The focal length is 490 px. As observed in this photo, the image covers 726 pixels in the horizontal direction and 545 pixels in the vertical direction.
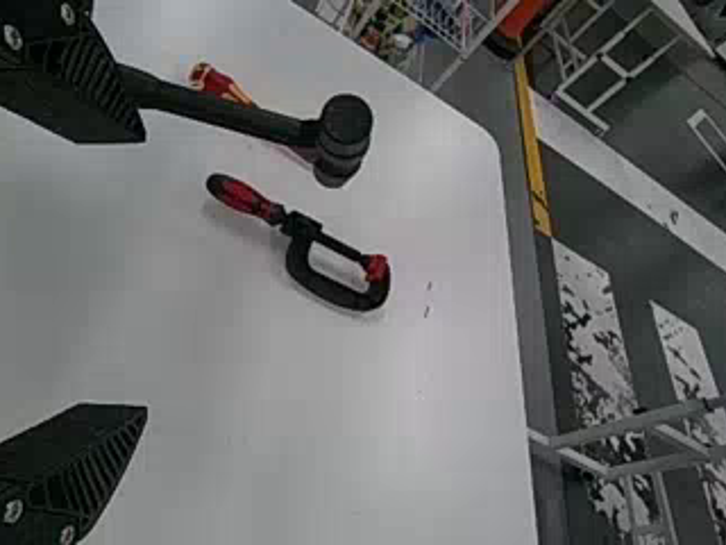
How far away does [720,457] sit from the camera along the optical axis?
1414 mm

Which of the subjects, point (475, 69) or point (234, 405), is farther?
point (475, 69)

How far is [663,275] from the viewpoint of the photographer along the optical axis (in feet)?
9.483

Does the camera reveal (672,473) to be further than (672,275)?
No

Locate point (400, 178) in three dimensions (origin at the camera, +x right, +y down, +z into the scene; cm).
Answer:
(4.7, -12.3, 64.9)

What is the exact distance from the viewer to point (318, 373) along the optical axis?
0.431 meters

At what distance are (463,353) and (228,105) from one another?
40.7cm

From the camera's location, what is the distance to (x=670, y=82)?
571.0cm

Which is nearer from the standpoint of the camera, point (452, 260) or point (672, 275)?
point (452, 260)

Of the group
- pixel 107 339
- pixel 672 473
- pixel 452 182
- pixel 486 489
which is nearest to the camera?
pixel 107 339

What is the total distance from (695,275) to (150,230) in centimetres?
353.0

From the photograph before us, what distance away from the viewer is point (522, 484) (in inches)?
19.77

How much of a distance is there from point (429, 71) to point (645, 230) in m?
1.686

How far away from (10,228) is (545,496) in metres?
1.634

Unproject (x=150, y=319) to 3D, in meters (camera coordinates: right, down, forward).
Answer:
(-0.164, 0.036, 0.367)

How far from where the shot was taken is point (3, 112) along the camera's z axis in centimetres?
37.7

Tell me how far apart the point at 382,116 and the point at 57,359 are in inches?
20.67

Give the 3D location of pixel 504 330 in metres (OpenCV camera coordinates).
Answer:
(0.169, 0.070, 0.610)

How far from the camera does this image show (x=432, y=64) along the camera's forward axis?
2460mm

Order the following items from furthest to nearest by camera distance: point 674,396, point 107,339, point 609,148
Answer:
point 609,148
point 674,396
point 107,339

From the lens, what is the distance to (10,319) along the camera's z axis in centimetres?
31.2

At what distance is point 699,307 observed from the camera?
295.1 cm

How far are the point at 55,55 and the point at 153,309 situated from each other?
274mm
